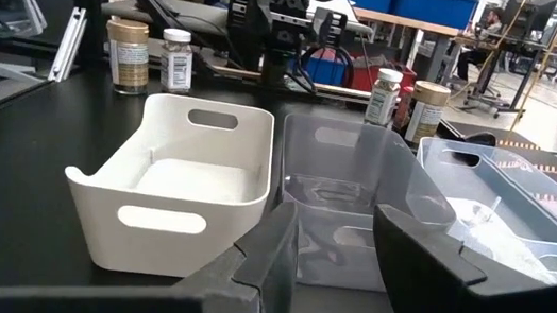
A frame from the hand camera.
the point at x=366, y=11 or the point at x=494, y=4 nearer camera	The point at x=366, y=11.
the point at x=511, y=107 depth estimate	4.63 meters.
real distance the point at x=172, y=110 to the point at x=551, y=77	6.48 meters.
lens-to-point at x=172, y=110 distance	0.41 meters.
